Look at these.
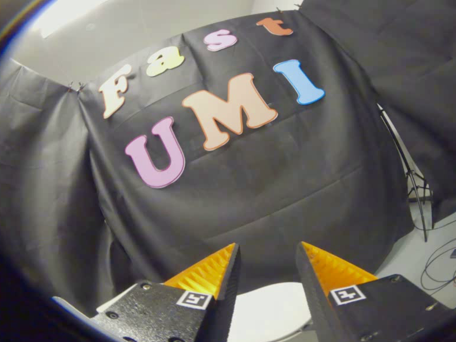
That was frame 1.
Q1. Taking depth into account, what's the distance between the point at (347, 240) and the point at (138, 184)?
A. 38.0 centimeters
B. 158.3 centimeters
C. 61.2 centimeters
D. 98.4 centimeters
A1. D.

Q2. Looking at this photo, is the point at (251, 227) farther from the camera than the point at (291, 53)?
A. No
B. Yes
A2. A.

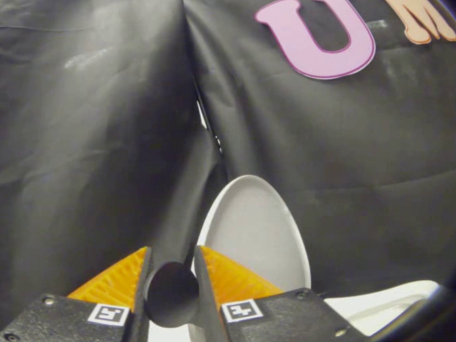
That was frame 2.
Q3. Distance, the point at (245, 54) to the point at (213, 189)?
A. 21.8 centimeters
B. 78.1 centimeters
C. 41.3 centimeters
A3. C.

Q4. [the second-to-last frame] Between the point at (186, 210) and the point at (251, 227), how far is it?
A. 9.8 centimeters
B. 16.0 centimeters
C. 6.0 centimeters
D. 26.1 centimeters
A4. D.

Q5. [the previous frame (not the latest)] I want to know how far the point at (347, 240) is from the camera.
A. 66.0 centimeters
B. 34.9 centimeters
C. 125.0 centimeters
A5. A.

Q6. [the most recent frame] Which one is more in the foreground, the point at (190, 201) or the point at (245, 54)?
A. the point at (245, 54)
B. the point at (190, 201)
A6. B.

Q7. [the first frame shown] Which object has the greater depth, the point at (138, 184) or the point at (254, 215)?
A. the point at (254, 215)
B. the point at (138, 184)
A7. B.

